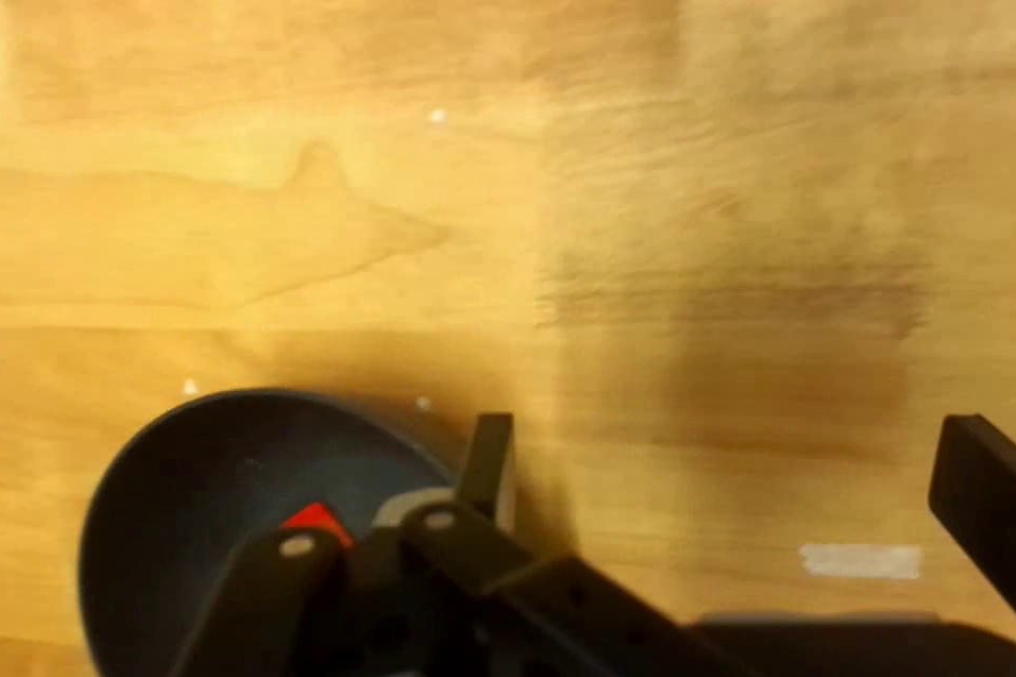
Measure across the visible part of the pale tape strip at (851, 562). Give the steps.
Physical span ≈ 4.0 cm
Edge pixels: (801, 562), (920, 562)
Span in the image = 920 - 801 = 119 px
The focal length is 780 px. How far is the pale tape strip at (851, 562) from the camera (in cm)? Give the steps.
Depth = focal length · physical span / span in the image = 780 · 4.0 / 119 = 26.2 cm
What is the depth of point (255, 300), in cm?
30.7
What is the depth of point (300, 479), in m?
0.303
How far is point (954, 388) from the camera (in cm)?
25.5
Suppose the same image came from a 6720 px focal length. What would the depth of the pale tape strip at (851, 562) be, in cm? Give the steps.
Depth = focal length · physical span / span in the image = 6720 · 4.0 / 119 = 225.9 cm
